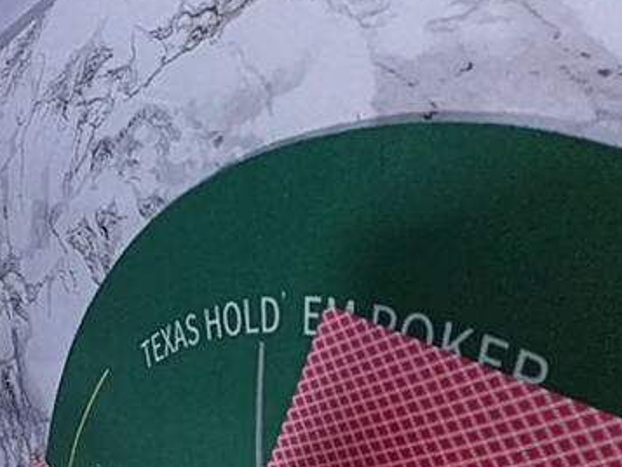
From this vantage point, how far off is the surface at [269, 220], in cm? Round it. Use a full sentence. In this image, the depth of the surface at [269, 220] is roughly 17 centimetres.
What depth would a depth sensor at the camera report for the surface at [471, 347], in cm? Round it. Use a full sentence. The surface at [471, 347] has a depth from the camera of 12 centimetres.
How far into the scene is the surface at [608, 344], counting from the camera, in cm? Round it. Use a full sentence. The picture puts the surface at [608, 344] at a depth of 10 centimetres.
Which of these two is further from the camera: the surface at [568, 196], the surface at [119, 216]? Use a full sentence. Between the surface at [568, 196] and the surface at [119, 216], the object deeper in the scene is the surface at [119, 216].
